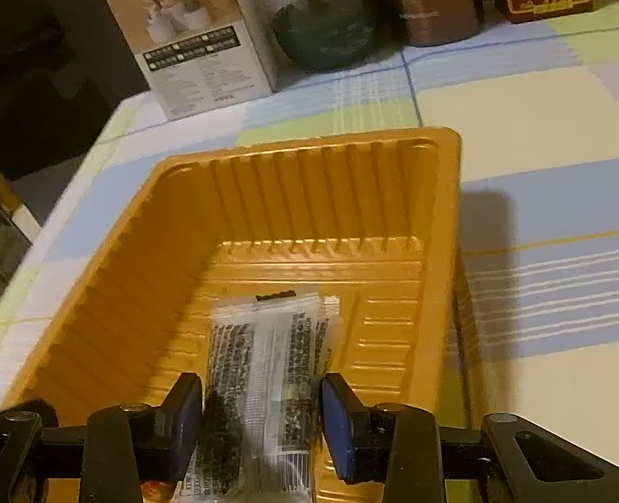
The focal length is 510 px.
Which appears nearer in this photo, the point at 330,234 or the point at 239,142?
the point at 330,234

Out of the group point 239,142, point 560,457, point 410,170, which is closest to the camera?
point 560,457

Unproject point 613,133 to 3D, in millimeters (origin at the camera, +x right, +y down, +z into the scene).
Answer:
(228, -87, 329)

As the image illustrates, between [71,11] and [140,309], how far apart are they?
62.0 centimetres

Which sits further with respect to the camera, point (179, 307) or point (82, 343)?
point (179, 307)

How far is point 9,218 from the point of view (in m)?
0.853

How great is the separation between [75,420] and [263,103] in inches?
15.05

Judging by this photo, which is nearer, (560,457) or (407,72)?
(560,457)

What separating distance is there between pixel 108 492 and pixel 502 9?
0.597 metres

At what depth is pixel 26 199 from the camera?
92.1 centimetres

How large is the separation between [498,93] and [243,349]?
364mm

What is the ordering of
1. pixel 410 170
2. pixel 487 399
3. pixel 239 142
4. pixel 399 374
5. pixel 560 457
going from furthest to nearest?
pixel 239 142 → pixel 410 170 → pixel 399 374 → pixel 487 399 → pixel 560 457

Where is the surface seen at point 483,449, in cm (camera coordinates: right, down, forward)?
(3.3, 3.6, 8.6)

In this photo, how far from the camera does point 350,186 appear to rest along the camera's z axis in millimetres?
320

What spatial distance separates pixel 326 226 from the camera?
341 millimetres

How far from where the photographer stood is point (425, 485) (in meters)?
0.069

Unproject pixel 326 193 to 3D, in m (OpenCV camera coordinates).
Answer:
(0.011, -0.037, 0.327)

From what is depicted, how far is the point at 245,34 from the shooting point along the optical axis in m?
0.490

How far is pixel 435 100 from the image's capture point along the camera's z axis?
437mm

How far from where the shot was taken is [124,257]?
30.7cm

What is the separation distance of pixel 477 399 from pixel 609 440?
0.068 metres

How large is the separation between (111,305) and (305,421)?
0.649 feet

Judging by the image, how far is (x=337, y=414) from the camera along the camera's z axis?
0.108 m
